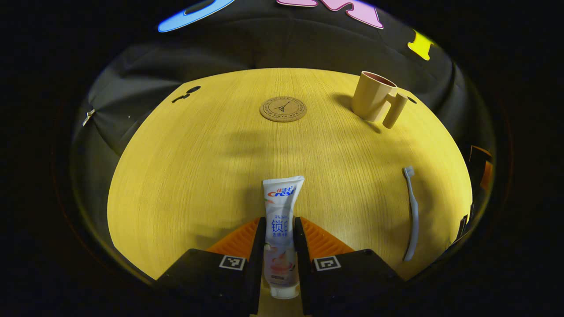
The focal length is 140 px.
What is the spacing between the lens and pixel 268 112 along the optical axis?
0.24 metres

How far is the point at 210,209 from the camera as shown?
15.3 centimetres

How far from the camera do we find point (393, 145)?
0.669 ft

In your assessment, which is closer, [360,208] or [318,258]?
[318,258]

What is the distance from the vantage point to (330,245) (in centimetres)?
8.6

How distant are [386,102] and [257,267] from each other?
311 millimetres

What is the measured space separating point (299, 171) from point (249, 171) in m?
0.07

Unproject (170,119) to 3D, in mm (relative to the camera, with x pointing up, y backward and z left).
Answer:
(126, -261, 285)

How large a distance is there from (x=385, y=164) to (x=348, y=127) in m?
0.10

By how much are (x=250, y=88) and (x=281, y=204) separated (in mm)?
326

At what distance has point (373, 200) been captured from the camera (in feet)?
0.50

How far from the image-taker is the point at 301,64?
384 millimetres

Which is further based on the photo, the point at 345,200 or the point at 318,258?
the point at 345,200

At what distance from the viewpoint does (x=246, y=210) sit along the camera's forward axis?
15.4cm

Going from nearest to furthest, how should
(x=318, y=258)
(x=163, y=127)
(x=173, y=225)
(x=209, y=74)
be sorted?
(x=318, y=258) < (x=173, y=225) < (x=163, y=127) < (x=209, y=74)

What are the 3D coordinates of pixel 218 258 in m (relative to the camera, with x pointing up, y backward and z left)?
(-0.066, -0.060, 0.039)

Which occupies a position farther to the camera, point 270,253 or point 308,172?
point 308,172

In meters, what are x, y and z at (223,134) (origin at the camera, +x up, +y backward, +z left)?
(0.056, -0.221, 0.100)

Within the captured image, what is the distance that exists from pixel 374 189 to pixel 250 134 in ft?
0.69

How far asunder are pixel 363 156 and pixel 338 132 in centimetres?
6.2

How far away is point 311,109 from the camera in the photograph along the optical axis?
0.25 metres

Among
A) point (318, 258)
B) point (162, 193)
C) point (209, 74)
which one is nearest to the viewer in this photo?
point (318, 258)

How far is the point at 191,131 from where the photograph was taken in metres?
0.23
